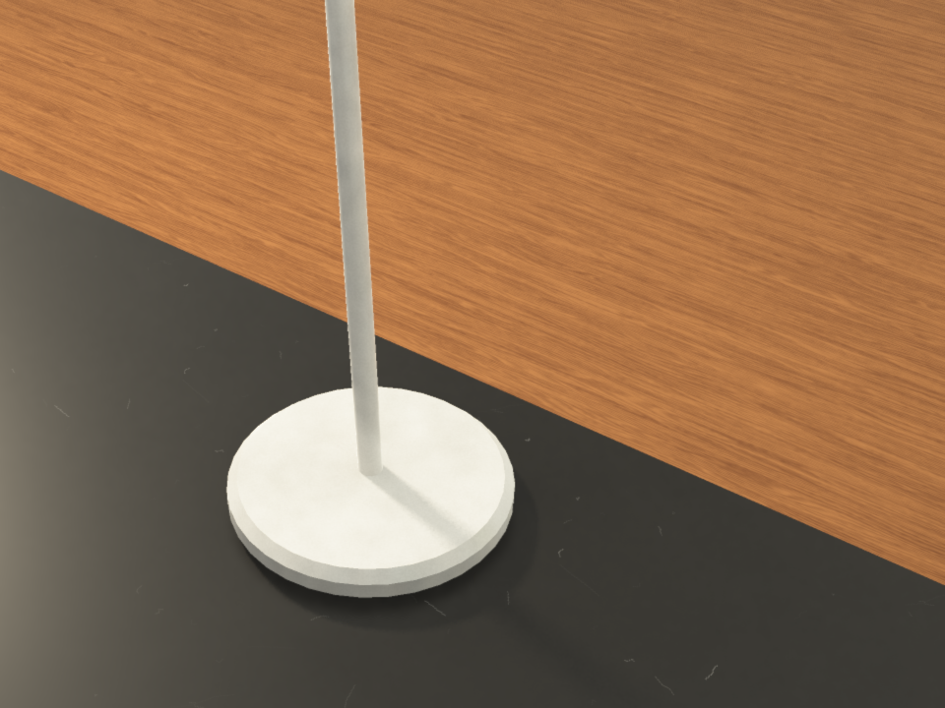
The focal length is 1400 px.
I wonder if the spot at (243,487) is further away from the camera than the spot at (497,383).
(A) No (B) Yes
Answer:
(A) No
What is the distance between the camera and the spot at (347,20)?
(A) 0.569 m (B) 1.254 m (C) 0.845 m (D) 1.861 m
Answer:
(A) 0.569 m
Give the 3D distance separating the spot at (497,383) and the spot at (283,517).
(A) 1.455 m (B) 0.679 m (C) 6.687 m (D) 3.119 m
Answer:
(A) 1.455 m
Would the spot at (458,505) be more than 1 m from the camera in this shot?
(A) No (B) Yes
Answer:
(A) No
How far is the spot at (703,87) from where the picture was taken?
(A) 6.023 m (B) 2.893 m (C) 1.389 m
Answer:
(B) 2.893 m
